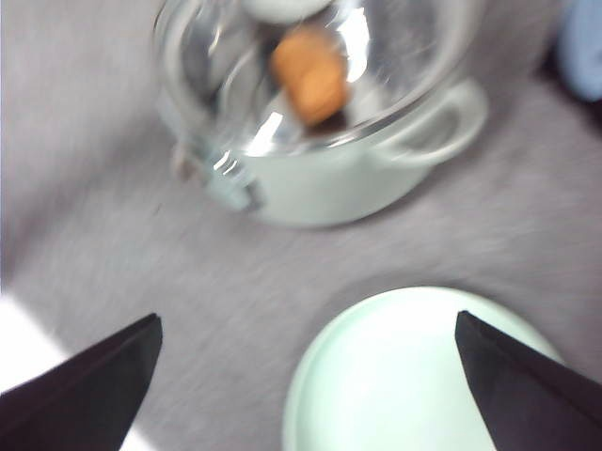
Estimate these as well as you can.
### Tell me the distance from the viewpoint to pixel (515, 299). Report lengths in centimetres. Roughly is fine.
Looks like 35 centimetres.

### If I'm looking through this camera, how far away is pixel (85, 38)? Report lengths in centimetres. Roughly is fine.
Pixel (85, 38) sits about 58 centimetres away.

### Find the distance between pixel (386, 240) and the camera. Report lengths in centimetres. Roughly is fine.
Depth: 39 centimetres.

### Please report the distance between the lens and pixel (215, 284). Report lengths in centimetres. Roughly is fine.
I'd say 40 centimetres.

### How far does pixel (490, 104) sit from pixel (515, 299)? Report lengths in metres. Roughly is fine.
Roughly 0.20 metres.

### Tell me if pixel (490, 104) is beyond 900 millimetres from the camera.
No.

